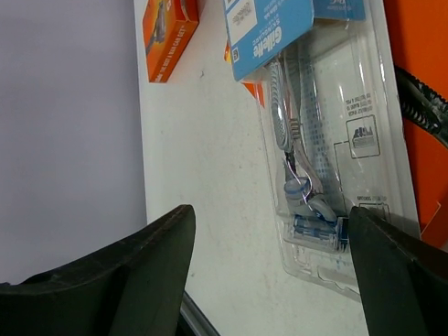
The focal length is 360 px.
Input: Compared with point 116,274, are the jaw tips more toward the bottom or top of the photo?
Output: Top
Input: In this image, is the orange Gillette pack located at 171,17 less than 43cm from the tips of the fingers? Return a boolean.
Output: True
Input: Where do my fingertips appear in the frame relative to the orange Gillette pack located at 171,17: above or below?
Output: Below
